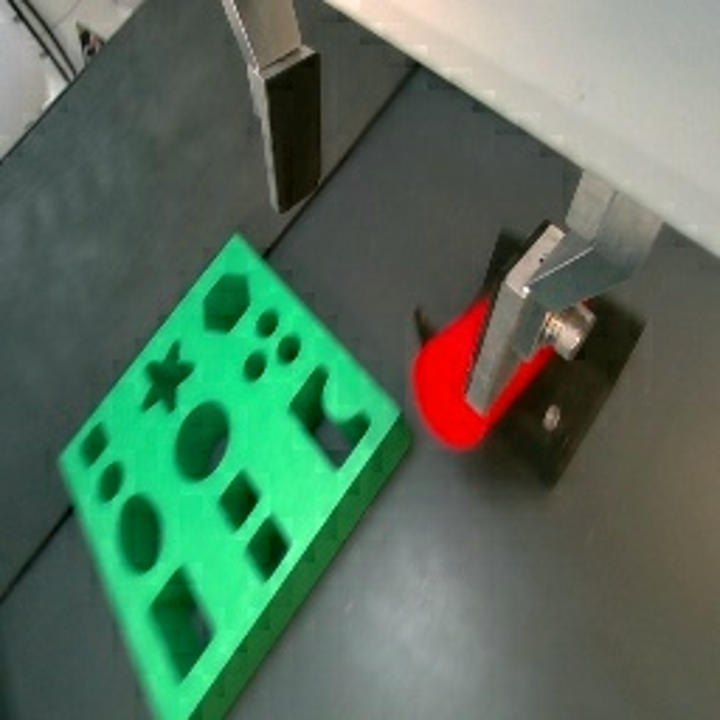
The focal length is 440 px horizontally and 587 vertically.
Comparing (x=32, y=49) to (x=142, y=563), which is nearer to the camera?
(x=142, y=563)

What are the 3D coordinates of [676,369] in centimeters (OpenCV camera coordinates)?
(24.1, 0.4, 32.3)

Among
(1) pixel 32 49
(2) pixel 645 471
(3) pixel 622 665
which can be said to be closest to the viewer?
(3) pixel 622 665

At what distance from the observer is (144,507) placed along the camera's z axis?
1.259 feet

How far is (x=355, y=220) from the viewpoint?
1.527 feet

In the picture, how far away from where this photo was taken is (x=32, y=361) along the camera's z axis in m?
0.42

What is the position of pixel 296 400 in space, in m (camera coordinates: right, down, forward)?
(-0.044, 0.023, 0.359)

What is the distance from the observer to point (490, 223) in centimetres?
41.5

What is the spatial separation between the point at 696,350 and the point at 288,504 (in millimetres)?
314

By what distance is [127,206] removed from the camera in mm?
433

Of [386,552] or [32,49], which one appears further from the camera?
[32,49]

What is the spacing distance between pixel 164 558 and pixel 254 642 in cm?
8.7

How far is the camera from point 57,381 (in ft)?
1.41

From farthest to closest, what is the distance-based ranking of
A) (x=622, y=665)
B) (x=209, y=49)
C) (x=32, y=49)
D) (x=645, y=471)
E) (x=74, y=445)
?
(x=32, y=49)
(x=209, y=49)
(x=74, y=445)
(x=645, y=471)
(x=622, y=665)

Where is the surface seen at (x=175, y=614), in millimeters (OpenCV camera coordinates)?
(-140, 151, 349)

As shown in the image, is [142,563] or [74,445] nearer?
[142,563]

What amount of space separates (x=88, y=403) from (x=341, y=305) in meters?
0.27

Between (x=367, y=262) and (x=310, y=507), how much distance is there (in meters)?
0.20

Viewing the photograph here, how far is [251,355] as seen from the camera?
0.38 meters

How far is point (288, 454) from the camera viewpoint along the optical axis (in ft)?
1.11

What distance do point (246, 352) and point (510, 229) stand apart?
25.5cm

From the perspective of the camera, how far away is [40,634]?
0.41 m

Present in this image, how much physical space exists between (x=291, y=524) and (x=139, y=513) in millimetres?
156
